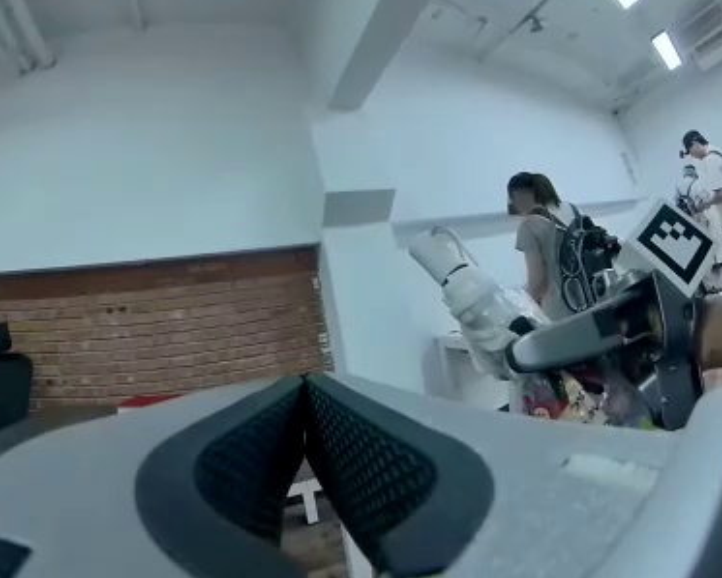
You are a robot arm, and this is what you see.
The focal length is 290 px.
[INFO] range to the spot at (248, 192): 143.3cm
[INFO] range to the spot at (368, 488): 8.7cm
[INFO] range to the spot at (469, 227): 221.3cm
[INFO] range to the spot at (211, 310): 145.1cm
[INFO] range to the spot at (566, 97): 313.8cm
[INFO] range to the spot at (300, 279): 166.5cm
